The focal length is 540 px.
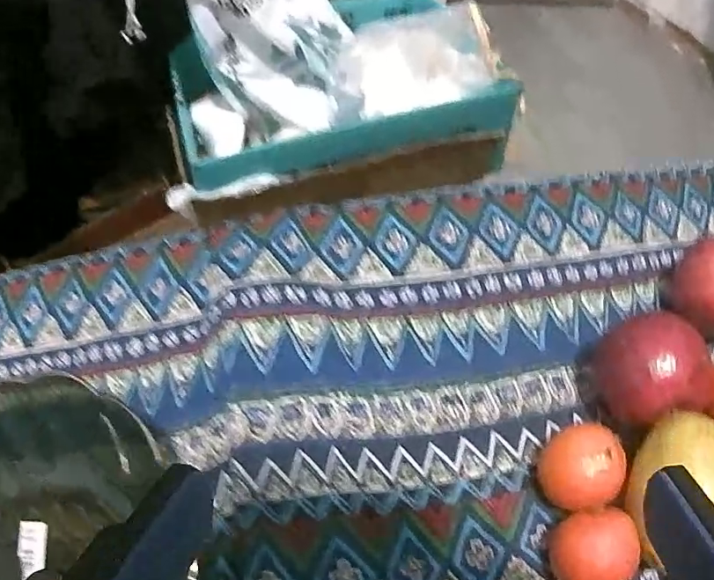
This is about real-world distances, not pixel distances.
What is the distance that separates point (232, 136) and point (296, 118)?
0.233 feet

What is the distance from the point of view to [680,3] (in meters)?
1.334

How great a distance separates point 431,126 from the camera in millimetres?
518

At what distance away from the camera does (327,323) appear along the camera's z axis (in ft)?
1.036

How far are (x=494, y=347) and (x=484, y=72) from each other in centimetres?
32.4

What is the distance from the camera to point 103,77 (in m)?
0.530

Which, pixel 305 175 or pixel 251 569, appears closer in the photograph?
pixel 251 569

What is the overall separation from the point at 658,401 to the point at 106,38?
1.975 feet

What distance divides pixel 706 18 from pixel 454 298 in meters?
1.620

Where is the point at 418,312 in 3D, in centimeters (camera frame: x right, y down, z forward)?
(3.8, 1.4, 33.4)

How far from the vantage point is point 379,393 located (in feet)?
0.971

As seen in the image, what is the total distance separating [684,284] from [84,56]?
2.044 ft

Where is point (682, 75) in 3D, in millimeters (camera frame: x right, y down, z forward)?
(918, -641, 1267)

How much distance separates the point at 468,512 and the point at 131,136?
2.010 feet

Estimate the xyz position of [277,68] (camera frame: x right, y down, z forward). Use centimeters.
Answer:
(-8.7, -23.0, 52.6)

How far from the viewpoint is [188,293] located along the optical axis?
1.159 ft

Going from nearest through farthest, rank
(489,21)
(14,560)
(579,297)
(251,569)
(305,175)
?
(251,569)
(14,560)
(579,297)
(305,175)
(489,21)

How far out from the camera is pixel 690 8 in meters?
1.306

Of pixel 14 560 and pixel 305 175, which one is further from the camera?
pixel 305 175

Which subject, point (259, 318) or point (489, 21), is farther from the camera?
point (489, 21)

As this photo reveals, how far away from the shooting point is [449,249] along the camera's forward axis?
14.05 inches

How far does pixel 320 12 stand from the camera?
23.18 inches

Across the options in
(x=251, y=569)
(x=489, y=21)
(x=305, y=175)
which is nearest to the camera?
(x=251, y=569)
